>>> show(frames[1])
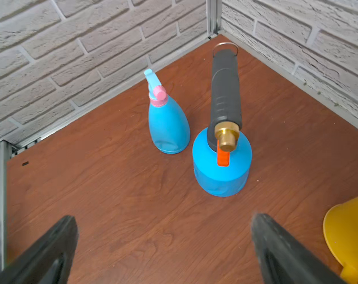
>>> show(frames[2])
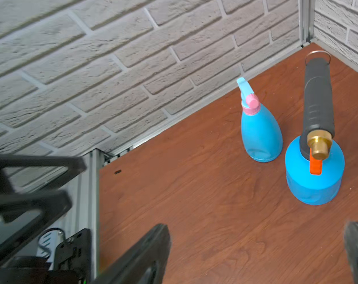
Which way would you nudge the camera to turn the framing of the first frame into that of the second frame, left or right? left
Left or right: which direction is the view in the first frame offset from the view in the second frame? right
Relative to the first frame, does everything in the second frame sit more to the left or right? right
